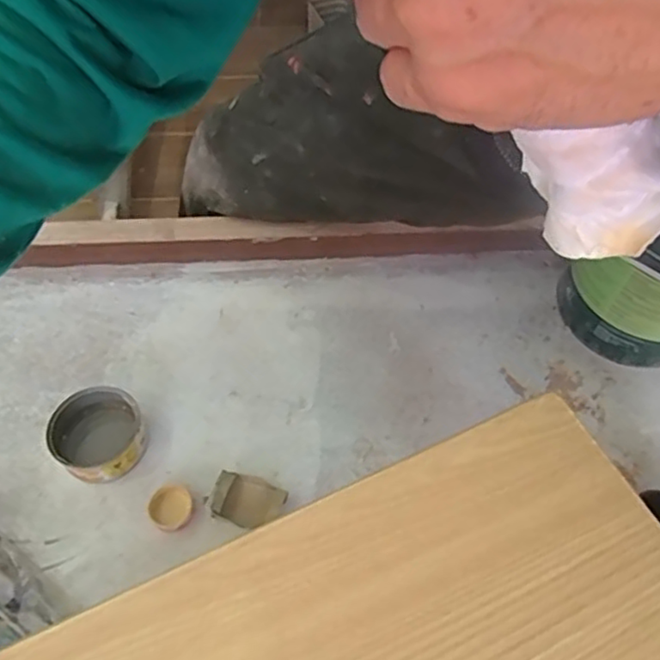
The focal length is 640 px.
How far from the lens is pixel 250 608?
22.4 cm

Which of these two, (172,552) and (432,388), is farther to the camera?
(432,388)

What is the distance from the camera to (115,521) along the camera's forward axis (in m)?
0.590

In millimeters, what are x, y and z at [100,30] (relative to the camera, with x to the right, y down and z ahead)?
(-107, -140, 298)

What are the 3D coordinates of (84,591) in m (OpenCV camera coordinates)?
(-0.212, 0.226, 0.553)

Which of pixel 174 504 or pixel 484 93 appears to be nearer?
pixel 484 93

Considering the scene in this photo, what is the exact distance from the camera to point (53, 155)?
0.295 m

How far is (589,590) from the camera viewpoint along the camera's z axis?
0.747 feet

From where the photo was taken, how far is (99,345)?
70.0 centimetres

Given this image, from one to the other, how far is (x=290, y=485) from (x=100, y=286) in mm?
328

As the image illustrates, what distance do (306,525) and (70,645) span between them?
0.089 meters

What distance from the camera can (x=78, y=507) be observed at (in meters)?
0.599

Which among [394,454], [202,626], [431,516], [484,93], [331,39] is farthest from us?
[394,454]

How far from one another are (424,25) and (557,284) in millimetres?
674

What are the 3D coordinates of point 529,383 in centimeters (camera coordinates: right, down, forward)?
(21.3, 5.7, 67.7)

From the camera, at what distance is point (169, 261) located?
2.483ft

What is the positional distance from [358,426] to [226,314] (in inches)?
7.94

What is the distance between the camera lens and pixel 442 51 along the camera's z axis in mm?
130

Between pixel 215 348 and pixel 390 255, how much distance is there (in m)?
0.237

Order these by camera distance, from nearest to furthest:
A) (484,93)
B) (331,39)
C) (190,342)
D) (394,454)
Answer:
(484,93) < (331,39) < (394,454) < (190,342)

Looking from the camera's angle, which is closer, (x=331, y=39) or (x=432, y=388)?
(x=331, y=39)

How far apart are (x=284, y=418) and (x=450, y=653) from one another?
0.444 metres

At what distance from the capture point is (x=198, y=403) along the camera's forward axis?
65.8 cm
